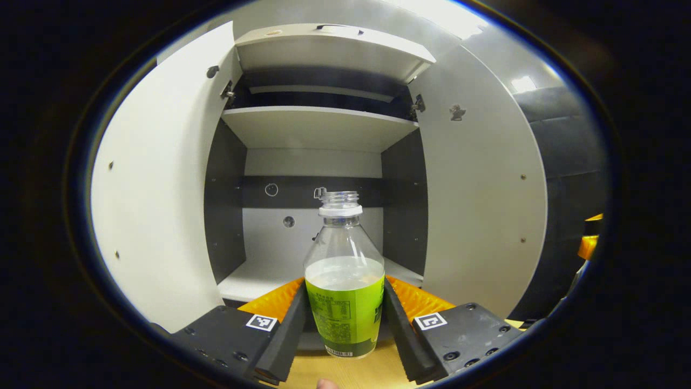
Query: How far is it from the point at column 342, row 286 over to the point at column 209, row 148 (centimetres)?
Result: ~35.1cm
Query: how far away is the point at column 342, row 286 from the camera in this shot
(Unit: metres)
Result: Estimated at 0.095m.
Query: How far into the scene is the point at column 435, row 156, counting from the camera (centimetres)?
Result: It's 33.4cm away.
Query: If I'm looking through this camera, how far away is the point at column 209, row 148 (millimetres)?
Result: Approximately 251mm.
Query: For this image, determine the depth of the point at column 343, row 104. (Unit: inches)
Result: Approximately 22.1in.
